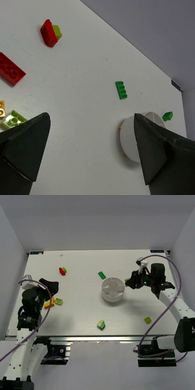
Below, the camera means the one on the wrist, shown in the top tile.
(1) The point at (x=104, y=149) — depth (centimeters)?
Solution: Around 45.0 centimeters.
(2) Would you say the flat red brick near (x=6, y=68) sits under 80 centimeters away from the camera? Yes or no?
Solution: yes
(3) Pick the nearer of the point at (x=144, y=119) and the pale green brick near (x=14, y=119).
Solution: That would be the point at (x=144, y=119).
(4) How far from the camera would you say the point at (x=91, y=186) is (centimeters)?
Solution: Roughly 39.0 centimeters from the viewpoint.
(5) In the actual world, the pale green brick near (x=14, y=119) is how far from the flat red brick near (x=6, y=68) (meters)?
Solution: Just about 0.107 meters.
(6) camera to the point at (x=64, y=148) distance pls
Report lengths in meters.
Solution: Maybe 0.373 meters.
